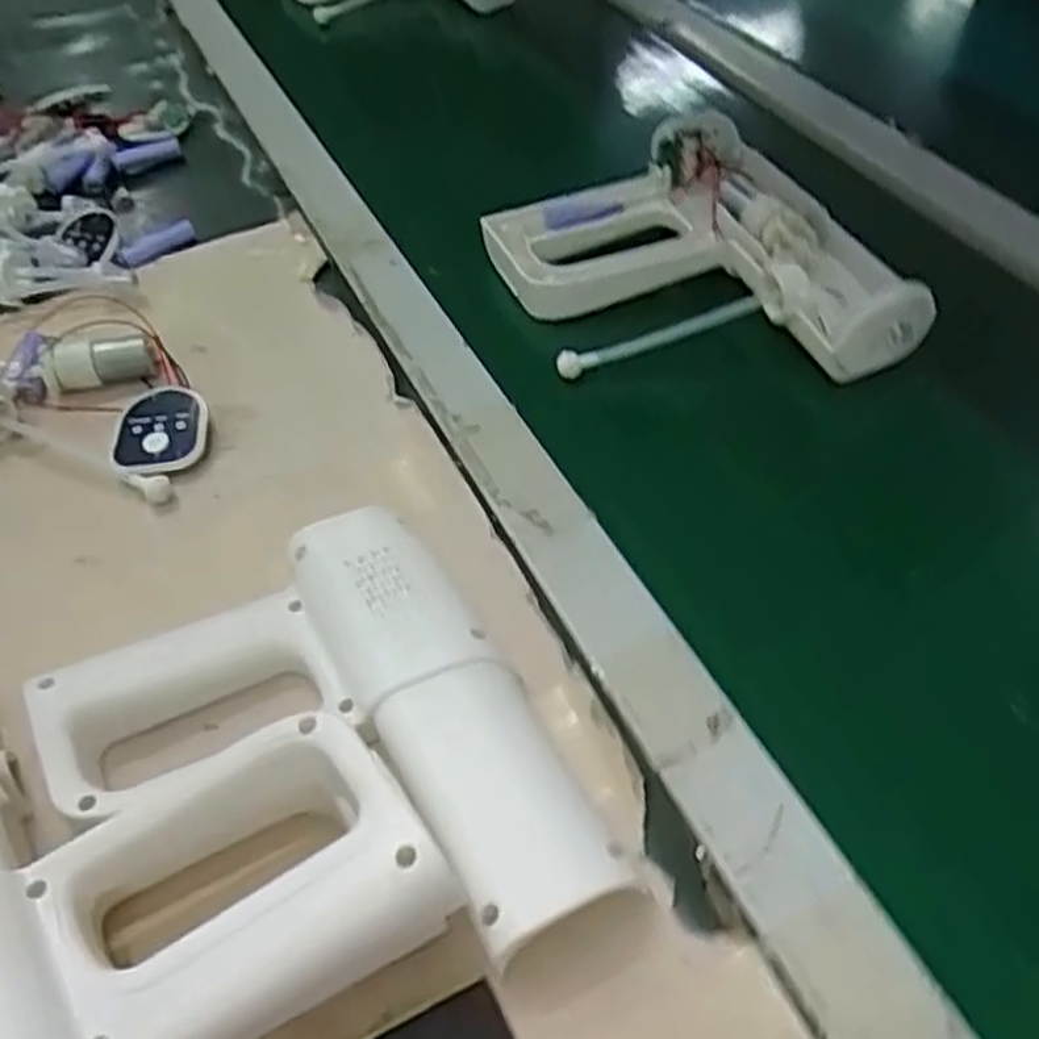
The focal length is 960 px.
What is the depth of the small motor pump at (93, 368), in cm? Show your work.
Endpoints: (42, 370), (157, 355)
True size: about 6.7 cm
Size in pixels = sqrt((157 - 42)^2 + (370 - 355)^2) = 116 px
Depth = focal length * true size / size in pixels = 960 * 6.7 / 116 = 55.4 cm
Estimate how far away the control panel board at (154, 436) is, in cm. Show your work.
Endpoints: (115, 431), (210, 431)
True size: about 5.2 cm
Size in pixels = 210 - 115 = 95 px
Depth = focal length * true size / size in pixels = 960 * 5.2 / 95 = 52.5 cm
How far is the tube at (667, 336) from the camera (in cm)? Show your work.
Endpoints: (556, 368), (761, 308)
True size: about 11.8 cm
Size in pixels = sqrt((761 - 556)^2 + (368 - 308)^2) = 214 px
Depth = focal length * true size / size in pixels = 960 * 11.8 / 214 = 52.9 cm
